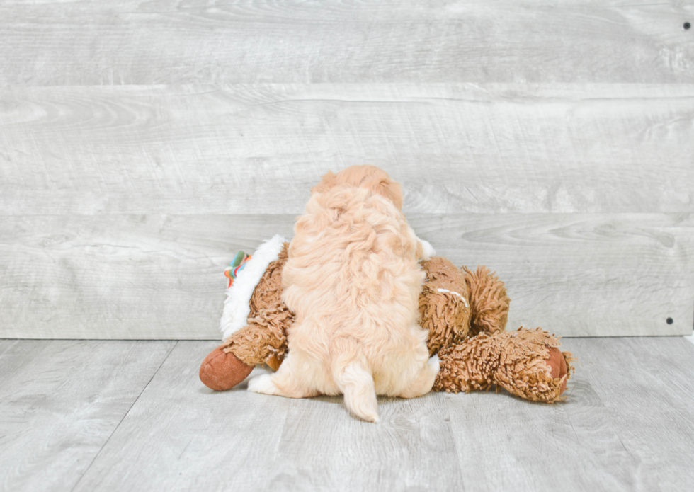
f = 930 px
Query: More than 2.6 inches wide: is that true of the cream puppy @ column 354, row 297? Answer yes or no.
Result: yes
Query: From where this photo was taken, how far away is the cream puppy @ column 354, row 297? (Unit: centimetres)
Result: About 84 centimetres from the camera.
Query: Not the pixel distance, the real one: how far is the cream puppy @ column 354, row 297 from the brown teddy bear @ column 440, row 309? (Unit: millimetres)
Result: Best guess: 100 millimetres.
